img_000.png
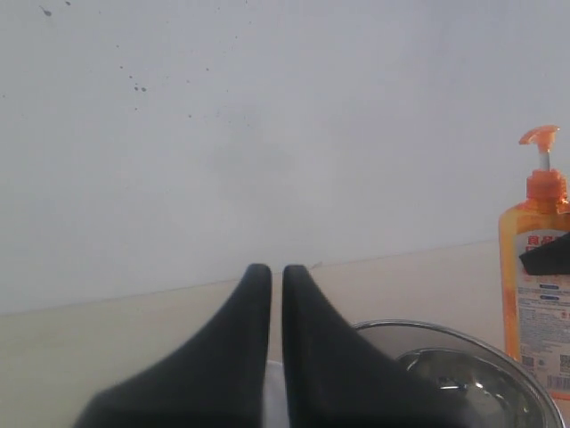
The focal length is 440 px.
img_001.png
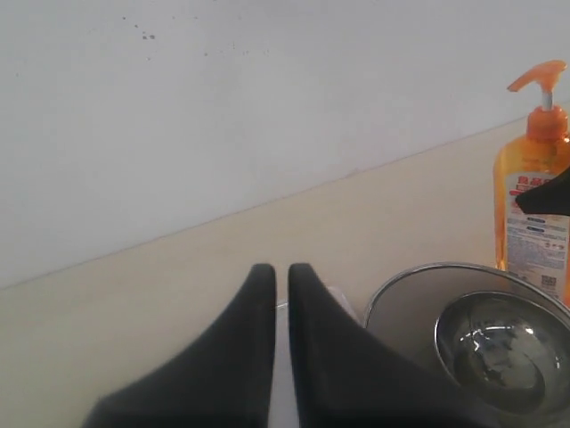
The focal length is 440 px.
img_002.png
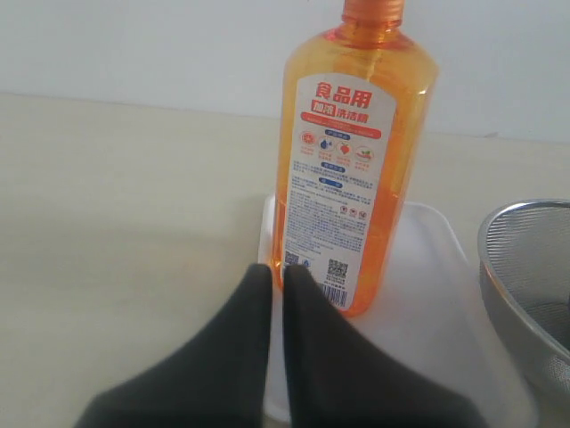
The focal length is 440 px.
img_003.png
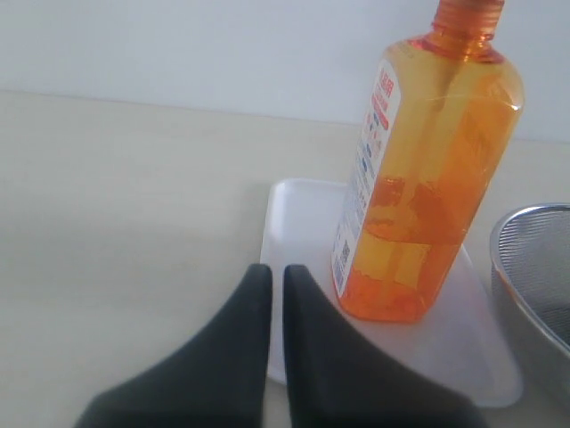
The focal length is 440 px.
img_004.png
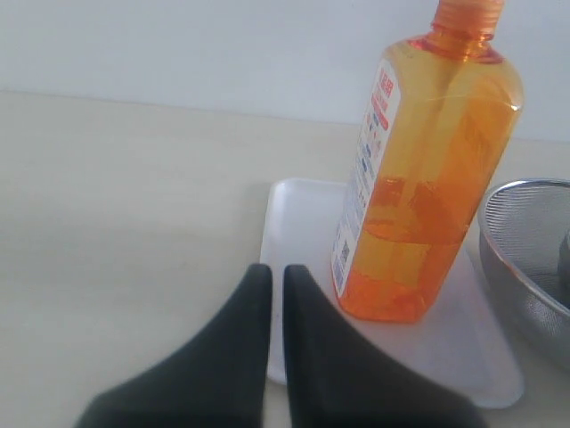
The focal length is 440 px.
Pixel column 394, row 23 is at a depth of 571 mm.
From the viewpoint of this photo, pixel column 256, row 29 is 570 mm away.
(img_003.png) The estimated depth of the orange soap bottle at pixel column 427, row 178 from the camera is 258 mm.
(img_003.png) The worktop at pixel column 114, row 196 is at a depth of 441 mm.
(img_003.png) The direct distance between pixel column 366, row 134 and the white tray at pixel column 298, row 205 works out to 193 mm.
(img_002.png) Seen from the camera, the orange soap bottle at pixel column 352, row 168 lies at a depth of 276 mm.
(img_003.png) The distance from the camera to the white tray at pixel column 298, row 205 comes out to 461 mm.
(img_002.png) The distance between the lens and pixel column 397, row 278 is 388 mm.
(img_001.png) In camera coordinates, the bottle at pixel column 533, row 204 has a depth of 457 mm.
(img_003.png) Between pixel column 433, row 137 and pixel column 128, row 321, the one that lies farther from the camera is pixel column 128, row 321.
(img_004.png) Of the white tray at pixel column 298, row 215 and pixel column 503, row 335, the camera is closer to pixel column 503, row 335.
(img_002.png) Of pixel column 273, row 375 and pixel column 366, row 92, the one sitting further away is pixel column 273, row 375.
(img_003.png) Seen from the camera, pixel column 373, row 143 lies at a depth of 268 mm.
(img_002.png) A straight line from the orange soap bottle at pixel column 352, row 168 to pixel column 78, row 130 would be 412 mm long.
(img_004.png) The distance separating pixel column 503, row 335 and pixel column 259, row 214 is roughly 235 mm.
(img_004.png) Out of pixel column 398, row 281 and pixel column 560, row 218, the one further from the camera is pixel column 560, row 218.
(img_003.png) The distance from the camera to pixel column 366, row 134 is 278 mm.
